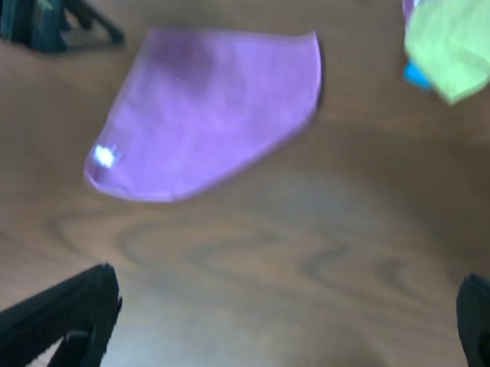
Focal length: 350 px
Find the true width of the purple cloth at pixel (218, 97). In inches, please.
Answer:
Best guess: 11.7 inches.
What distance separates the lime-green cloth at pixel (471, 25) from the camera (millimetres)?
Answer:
Its depth is about 499 millimetres.
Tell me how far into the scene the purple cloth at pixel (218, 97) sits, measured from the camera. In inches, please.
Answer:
The depth is 20.9 inches.
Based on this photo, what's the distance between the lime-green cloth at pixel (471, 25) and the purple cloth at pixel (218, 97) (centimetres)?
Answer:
Somewhere around 38.1 centimetres.
